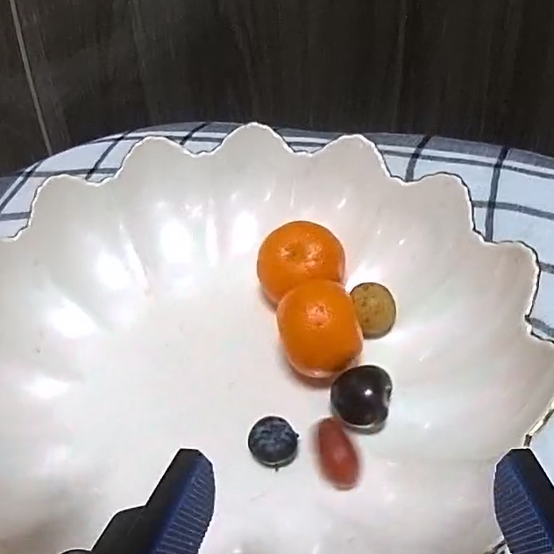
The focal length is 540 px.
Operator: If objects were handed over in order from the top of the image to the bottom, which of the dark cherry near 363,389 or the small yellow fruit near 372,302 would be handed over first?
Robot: The small yellow fruit.
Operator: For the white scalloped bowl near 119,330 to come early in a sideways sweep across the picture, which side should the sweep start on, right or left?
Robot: Left.
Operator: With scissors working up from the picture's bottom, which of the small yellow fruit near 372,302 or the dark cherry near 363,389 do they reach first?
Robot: The dark cherry.
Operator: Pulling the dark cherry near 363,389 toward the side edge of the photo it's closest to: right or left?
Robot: Right.
